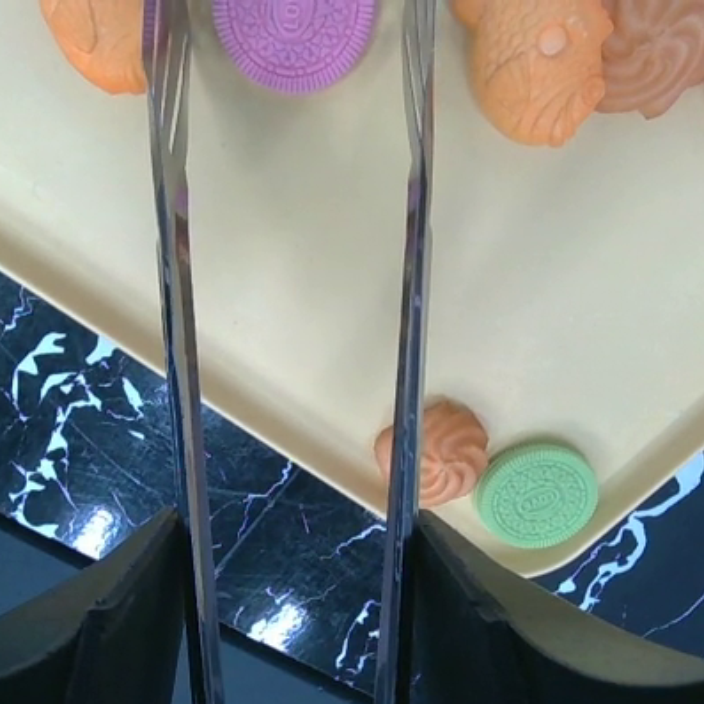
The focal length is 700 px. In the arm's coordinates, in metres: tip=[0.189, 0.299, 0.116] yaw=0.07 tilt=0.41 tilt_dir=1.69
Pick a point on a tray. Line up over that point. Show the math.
Tray: pixel (641, 275)
Where the gripper would land: (304, 355)
Offset right in the image ≈ 0.111 m
Offset up in the image ≈ 0.027 m
Image right, in the arm's axes = (cos(yaw), sin(yaw)) = (cos(0.07), sin(0.07)) = (0.998, 0.070)
Image up, in the arm's axes = (-sin(yaw), cos(yaw)) = (-0.070, 0.998)
Move = offset right × image right + offset up × image up = 0.111 × (0.998, 0.070) + 0.027 × (-0.070, 0.998) = (0.109, 0.035) m
Goal = tip + move = (0.189, 0.299) + (0.109, 0.035) = (0.298, 0.334) m
Distance to move = √(0.109² + 0.035²) = 0.114 m
Lined up to begin with (within 0.02 m)? 0.114 ≥ 0.02, so no
